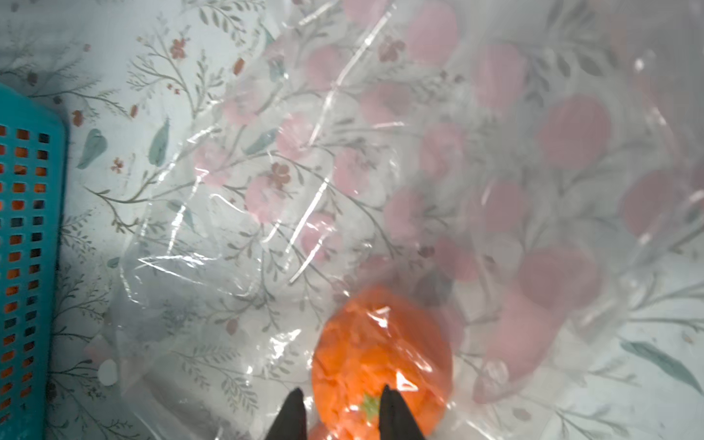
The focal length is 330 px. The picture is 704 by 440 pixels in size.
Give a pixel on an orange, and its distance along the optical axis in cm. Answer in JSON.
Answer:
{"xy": [380, 361], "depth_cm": 14.1}

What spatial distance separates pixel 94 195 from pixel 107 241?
1.32 inches

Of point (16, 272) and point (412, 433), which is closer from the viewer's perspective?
point (412, 433)

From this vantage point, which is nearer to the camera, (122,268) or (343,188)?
(343,188)

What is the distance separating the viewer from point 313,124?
7.48 inches

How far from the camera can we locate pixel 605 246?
154 mm

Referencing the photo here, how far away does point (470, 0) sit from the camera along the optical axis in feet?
0.547

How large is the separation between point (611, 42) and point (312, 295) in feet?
0.617

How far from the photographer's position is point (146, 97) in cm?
22.1

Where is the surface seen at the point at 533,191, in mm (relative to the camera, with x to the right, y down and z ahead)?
(88, -13, 161)

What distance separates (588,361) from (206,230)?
8.68 inches

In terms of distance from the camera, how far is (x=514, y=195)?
0.535 ft

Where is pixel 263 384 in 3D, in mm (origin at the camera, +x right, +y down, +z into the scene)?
(-55, 95, 202)

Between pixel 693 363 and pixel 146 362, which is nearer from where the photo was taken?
pixel 693 363

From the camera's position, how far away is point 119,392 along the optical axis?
23.3 centimetres

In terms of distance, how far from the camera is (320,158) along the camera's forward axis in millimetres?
189

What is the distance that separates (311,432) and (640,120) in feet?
0.722

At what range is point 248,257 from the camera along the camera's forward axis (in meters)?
0.203
